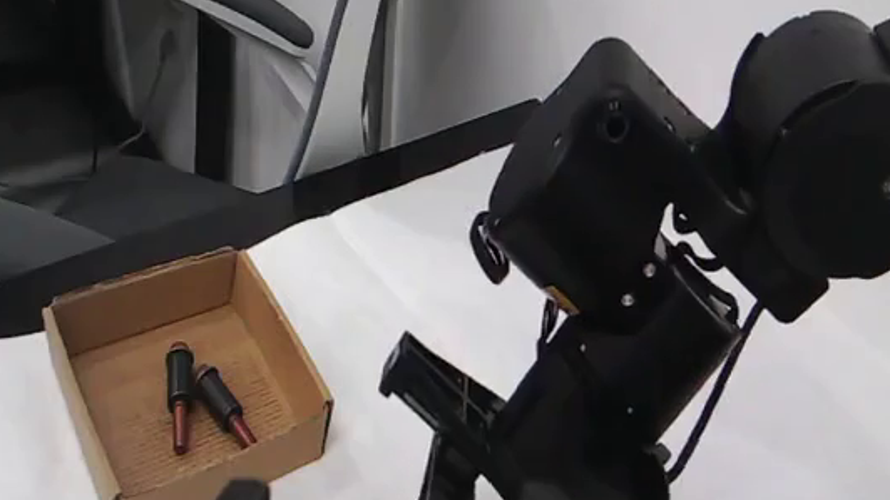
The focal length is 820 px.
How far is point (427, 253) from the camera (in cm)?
61.4
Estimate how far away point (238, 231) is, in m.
0.611
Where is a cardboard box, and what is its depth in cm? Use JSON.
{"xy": [109, 331], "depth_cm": 51.4}
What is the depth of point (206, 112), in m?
1.248
